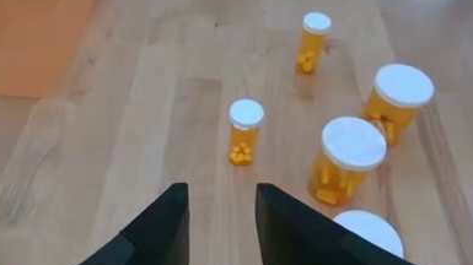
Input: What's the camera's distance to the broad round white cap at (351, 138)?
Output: 286 mm
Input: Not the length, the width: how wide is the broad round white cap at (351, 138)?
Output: 44 mm
